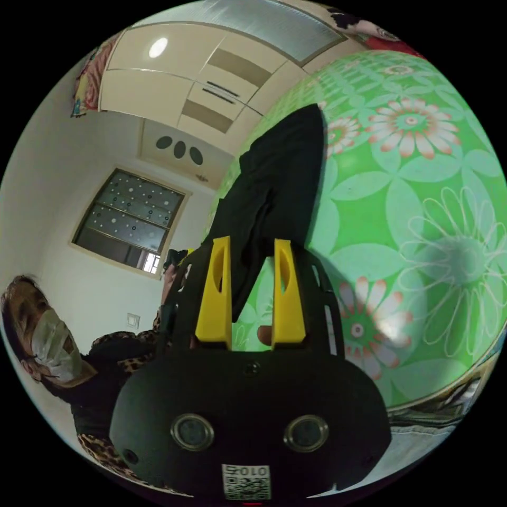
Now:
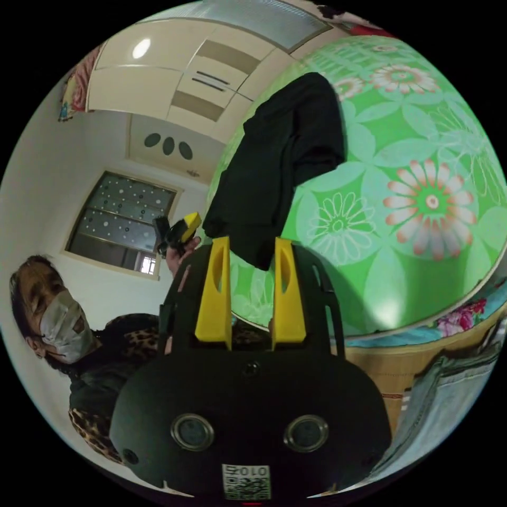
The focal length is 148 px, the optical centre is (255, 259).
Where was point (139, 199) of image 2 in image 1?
[148, 199]
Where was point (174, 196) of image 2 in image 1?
[182, 199]
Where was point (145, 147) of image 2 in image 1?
[157, 148]
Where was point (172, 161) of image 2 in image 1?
[182, 164]
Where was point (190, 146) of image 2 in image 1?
[200, 152]
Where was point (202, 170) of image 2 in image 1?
[211, 176]
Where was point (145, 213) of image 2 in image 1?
[153, 213]
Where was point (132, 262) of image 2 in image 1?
[135, 260]
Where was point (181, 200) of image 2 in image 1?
[189, 204]
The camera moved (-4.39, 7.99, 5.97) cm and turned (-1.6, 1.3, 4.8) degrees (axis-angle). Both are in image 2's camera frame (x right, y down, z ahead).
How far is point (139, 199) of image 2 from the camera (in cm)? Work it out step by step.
In image 1: (148, 199)
Lens distortion: too large to triangulate
Estimated depth ≈ 204.1 cm
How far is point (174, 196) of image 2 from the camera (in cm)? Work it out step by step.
In image 1: (182, 199)
Lens distortion: too large to triangulate
Estimated depth ≈ 243.3 cm
